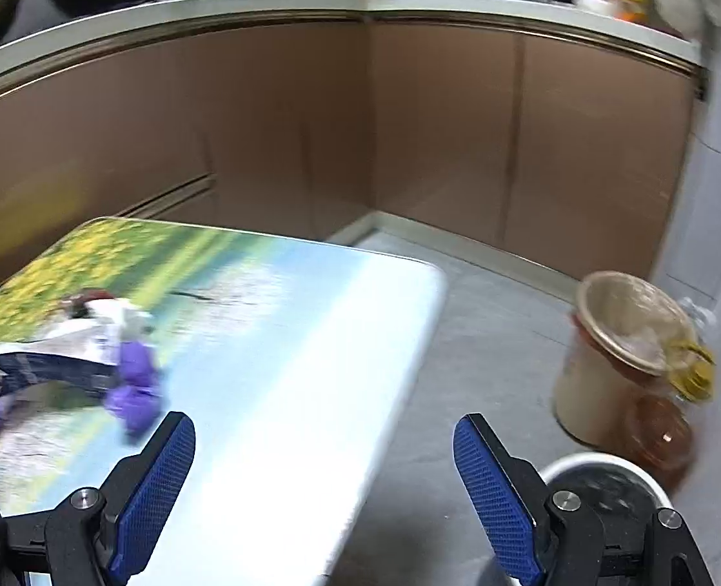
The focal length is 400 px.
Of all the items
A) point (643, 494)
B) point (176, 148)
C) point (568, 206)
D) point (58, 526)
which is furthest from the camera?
point (568, 206)

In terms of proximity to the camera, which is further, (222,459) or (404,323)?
(404,323)

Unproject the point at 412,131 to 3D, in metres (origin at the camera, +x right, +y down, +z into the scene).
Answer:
(0.162, -0.482, 1.123)

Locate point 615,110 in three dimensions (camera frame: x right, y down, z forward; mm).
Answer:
(616, -438, 733)

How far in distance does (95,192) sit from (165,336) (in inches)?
17.72

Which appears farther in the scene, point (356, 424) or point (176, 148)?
point (176, 148)

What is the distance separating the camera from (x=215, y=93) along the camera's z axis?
71.5 cm

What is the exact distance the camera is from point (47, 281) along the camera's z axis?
0.423 meters

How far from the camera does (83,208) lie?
57.5 cm

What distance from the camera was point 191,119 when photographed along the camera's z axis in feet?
2.282

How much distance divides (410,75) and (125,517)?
1189 millimetres

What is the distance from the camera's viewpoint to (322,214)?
1154 millimetres

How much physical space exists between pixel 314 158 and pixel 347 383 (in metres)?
0.872

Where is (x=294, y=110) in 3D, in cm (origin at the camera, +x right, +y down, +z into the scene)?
(-15.6, -45.7, 91.3)

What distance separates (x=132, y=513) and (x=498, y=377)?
2.990 feet

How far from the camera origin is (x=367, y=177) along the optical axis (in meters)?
1.269

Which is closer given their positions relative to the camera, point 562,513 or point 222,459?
point 562,513

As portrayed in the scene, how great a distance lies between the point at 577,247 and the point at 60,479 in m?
1.159

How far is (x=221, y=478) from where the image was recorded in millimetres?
224

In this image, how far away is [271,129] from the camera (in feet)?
2.873

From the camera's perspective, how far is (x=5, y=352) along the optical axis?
0.223 metres

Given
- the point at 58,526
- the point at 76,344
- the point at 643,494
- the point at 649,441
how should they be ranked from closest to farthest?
the point at 58,526
the point at 76,344
the point at 643,494
the point at 649,441

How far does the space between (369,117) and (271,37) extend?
0.465 metres
